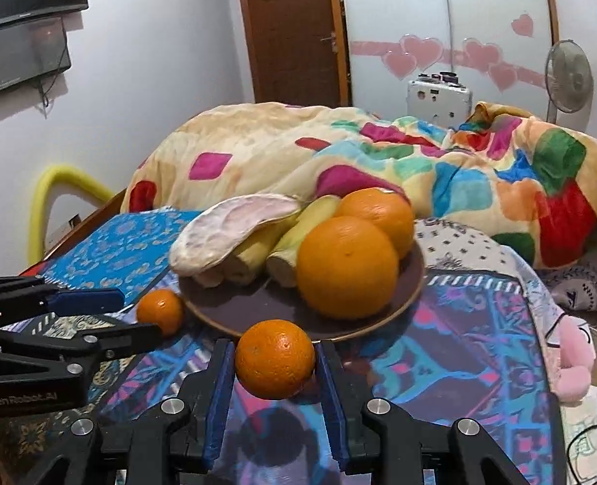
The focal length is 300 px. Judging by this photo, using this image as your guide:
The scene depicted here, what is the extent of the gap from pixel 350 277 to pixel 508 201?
0.448 metres

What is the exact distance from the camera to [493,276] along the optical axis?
0.730 feet

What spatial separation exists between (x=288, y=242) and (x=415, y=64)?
1.988m

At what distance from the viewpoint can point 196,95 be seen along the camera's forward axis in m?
1.963

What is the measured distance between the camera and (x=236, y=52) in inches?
94.22

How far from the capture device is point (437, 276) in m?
0.232

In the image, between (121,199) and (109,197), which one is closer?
(121,199)

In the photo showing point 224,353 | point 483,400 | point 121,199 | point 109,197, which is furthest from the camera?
point 109,197

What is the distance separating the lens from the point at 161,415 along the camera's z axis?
0.064 m

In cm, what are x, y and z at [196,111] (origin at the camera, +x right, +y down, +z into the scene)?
(-71.6, -97.9, 198.6)

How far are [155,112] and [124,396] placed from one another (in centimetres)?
185.7

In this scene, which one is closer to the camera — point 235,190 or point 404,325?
point 404,325

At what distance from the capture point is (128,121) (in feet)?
4.549

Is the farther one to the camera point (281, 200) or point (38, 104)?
point (38, 104)

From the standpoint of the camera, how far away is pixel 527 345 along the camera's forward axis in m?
0.160

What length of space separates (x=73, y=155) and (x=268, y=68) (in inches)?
77.73

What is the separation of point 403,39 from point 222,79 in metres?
1.484

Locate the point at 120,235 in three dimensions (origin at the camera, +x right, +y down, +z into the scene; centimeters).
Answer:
(-23.0, -1.5, 34.9)

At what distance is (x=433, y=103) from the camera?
142.0cm

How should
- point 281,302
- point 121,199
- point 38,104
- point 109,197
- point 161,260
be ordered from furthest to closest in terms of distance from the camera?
point 109,197, point 38,104, point 121,199, point 161,260, point 281,302

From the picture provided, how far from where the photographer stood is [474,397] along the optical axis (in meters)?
0.138

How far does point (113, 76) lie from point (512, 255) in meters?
1.776

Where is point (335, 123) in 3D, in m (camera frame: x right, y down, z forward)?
(0.113, -0.352, 0.848)
